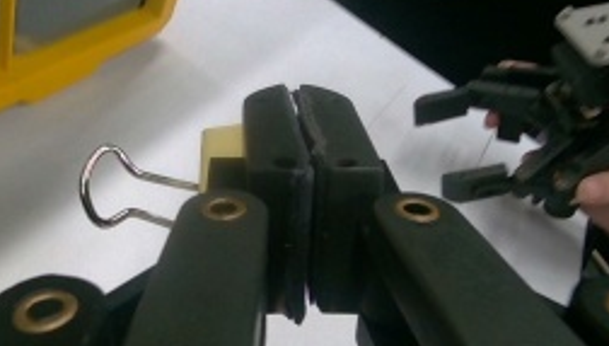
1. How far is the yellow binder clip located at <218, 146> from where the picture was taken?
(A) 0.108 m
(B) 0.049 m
(A)
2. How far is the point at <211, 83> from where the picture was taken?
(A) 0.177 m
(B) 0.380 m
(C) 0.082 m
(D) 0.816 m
(B)
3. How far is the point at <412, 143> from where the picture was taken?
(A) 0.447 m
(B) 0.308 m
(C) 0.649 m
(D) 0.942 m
(A)
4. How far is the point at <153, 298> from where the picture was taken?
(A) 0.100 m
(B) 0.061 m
(B)
